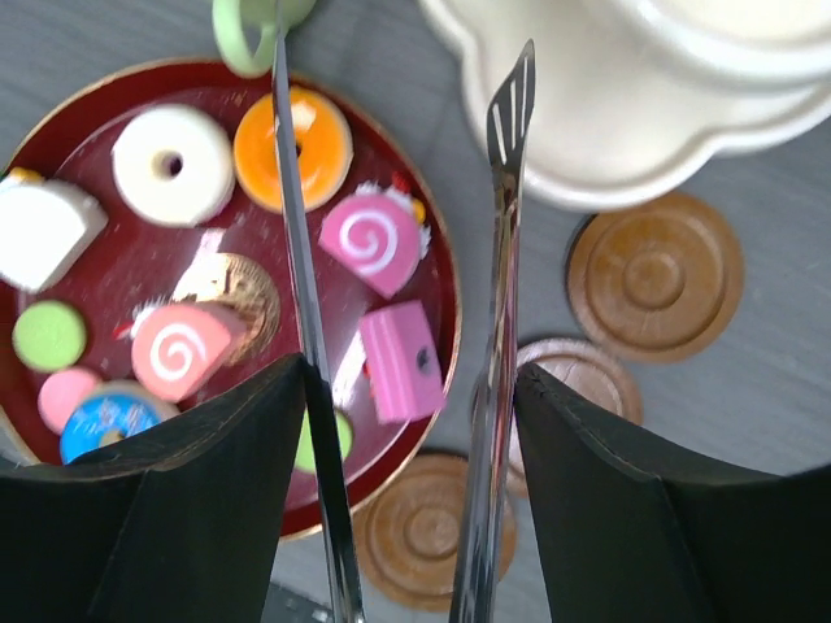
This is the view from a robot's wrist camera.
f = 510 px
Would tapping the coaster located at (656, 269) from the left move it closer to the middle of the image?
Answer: no
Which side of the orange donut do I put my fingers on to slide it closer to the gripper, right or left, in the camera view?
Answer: left
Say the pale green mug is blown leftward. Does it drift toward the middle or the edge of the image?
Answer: the edge
